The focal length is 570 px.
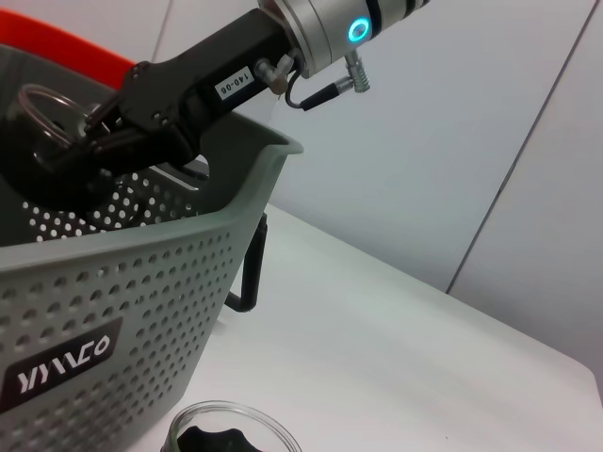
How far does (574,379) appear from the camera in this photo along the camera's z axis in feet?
2.473

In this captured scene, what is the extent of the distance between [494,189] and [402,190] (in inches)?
5.58

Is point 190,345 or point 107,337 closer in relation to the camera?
point 107,337

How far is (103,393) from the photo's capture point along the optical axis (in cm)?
26.1

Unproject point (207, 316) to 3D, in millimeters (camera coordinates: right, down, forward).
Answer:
(-53, 52, 346)

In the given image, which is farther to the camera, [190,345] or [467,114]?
[467,114]

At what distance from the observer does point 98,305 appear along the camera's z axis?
0.224 meters

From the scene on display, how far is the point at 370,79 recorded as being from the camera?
3.080ft

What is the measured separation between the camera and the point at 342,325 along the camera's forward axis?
0.627 m

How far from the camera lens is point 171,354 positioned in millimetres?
316

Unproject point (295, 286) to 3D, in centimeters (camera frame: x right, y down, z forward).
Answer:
(0.0, 6.8, 68.1)

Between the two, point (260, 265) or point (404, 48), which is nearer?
point (260, 265)

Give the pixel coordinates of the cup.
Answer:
(52, 117)

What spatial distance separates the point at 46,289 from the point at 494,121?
0.817 m

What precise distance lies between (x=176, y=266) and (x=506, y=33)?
76.4 cm

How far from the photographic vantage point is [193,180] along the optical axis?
0.474m

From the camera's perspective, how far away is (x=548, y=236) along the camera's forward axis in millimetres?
885
